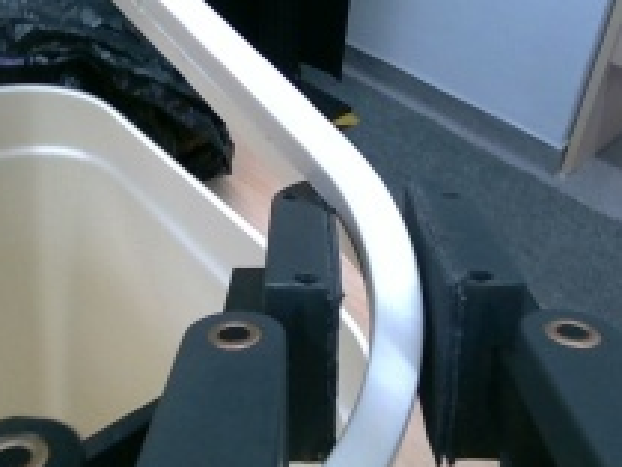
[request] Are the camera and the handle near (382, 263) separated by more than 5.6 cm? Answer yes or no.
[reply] yes
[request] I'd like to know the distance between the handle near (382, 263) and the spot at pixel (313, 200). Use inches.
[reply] 0.7 in
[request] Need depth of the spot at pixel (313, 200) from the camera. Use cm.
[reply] 10.3 cm
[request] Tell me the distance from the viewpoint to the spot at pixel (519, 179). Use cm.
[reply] 161.0 cm
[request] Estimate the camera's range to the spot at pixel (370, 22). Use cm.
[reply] 186.2 cm
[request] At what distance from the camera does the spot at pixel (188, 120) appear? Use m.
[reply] 0.500 m
